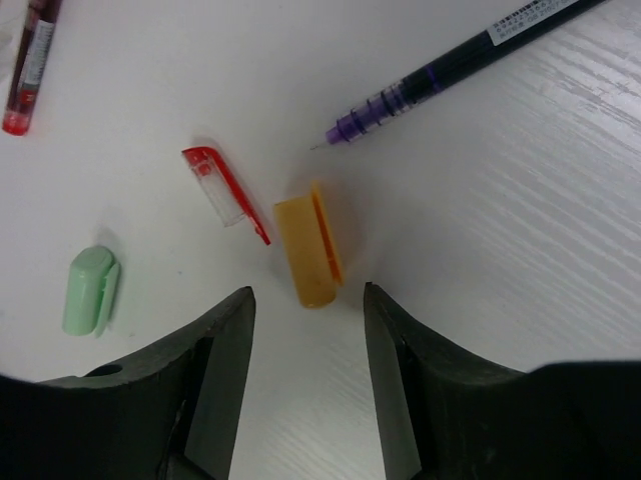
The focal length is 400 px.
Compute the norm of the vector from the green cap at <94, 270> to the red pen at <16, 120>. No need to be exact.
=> From the green cap at <94, 270> to the red pen at <16, 120> it is 0.08 meters.
